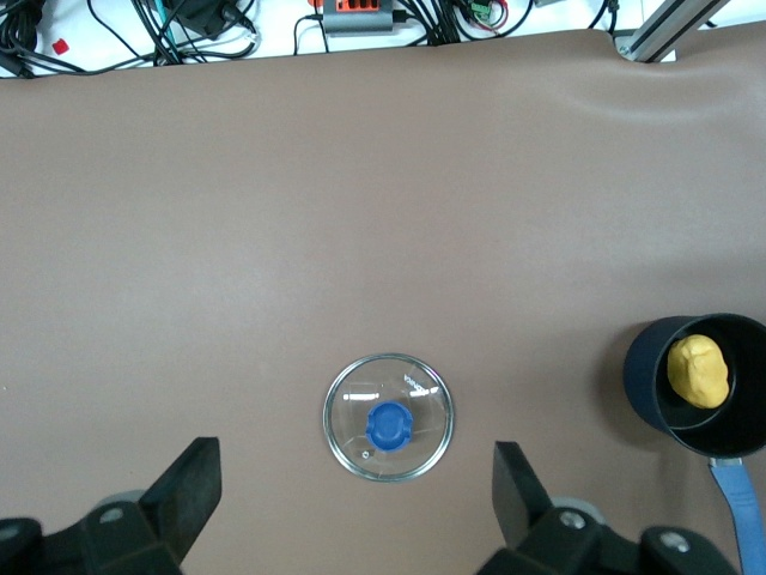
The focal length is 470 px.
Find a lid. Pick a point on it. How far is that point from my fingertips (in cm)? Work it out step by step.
Where the fingertips would meet: at (357, 468), depth ≈ 16.4 cm
Lid: at (389, 416), depth ≈ 57.4 cm
Forward = object depth - fingertip depth = 57.4 - 16.4 = 41.0 cm
Right of the fingertips ≈ 1.4 cm
Down from the fingertips ≈ 9.1 cm
Total distance = √(forward² + right² + down²) = √(41.0² + 1.4² + 9.1²) = 42.0 cm
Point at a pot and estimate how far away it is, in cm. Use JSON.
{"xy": [651, 389], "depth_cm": 55.0}
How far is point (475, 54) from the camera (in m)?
0.644
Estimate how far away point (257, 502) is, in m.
0.621
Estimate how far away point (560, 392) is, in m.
0.625
